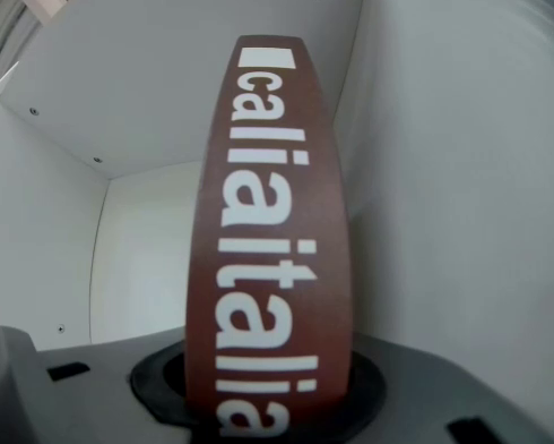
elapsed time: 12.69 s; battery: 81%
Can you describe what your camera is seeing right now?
A tall brown object with large white lettering running along it stands upright in front of pale, plain panels, with dark gripper parts near the bottom.
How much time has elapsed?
The elapsed time is 12.69 s.
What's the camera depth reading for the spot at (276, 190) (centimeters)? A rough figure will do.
The depth is 6 cm.
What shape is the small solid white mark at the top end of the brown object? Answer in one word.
Square
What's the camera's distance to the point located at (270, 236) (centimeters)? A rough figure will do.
6 cm.
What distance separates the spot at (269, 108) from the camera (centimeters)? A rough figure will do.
8 cm, roughly.
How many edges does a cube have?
Twelve edges
